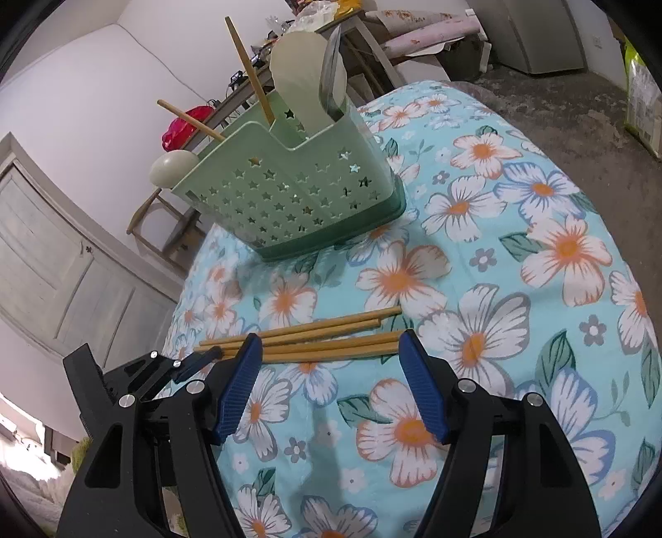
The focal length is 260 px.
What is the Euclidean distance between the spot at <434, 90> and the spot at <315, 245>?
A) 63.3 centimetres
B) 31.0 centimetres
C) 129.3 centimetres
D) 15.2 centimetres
B
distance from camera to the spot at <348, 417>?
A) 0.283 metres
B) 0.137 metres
B
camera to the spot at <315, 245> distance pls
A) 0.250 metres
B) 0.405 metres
A
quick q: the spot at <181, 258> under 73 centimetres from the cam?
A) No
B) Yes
A
